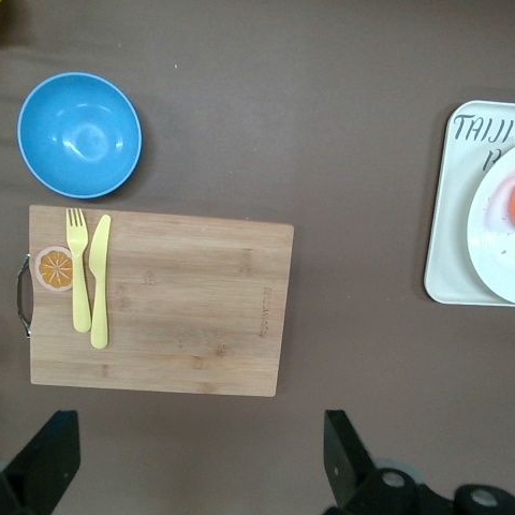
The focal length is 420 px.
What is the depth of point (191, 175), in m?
0.53
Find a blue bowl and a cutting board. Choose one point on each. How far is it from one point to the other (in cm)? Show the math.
Blue bowl: at (78, 123), depth ≈ 49.1 cm
Cutting board: at (197, 283), depth ≈ 53.8 cm
Offset in the image plane ≈ 23.7 cm
Depth offset = 53.8 - 49.1 = 4.7 cm
Straight-line distance = sqrt(offset in the image plane^2 + depth offset^2) = sqrt(23.7^2 + 4.7^2) = 24.2 cm
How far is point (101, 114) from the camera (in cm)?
48.9
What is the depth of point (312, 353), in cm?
57.9
